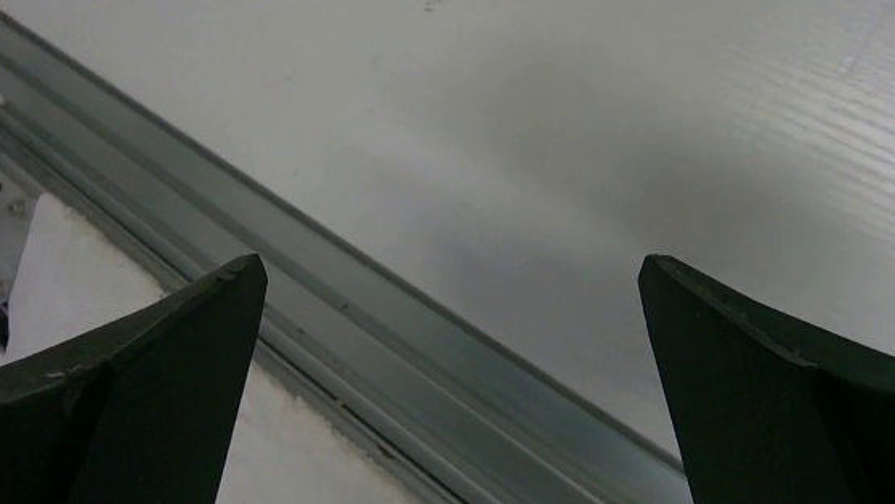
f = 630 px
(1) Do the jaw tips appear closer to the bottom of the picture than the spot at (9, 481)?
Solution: nope
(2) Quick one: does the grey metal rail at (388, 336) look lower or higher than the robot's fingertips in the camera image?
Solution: lower
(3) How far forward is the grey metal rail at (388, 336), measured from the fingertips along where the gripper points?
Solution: 5.1 cm
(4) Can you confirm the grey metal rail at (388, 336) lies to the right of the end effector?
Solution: nope
